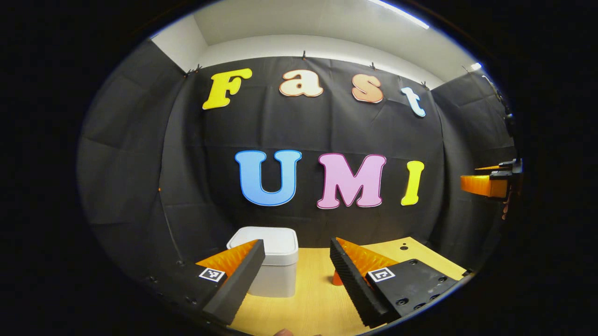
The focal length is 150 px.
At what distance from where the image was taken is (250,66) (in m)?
0.682

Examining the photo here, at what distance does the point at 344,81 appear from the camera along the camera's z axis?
2.305ft

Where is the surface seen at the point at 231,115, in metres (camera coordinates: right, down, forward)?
(-0.363, -0.349, 0.693)

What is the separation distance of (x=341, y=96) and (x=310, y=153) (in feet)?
1.358

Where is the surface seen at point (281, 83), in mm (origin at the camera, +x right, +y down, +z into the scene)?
(-96, -569, 698)

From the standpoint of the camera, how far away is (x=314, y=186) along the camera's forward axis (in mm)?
730

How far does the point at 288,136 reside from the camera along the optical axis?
0.708 m

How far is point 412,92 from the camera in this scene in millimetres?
649

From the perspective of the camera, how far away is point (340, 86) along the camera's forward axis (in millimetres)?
704

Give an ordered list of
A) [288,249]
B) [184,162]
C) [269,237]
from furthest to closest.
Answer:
[184,162], [269,237], [288,249]

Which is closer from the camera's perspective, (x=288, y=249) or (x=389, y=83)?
(x=288, y=249)

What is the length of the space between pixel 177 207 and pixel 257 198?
48.9cm

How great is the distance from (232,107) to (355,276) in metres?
0.883

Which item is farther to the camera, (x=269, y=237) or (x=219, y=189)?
(x=219, y=189)

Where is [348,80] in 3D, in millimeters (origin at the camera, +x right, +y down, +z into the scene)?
(295, -627, 703)

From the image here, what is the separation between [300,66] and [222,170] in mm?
824

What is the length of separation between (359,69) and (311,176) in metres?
0.848

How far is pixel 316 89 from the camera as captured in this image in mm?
702

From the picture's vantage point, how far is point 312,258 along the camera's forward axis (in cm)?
68.8

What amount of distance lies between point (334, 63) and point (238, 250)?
1090 mm

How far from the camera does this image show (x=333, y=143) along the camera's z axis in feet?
2.327

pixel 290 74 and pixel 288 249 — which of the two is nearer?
pixel 288 249

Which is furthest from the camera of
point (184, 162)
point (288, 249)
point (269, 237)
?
point (184, 162)
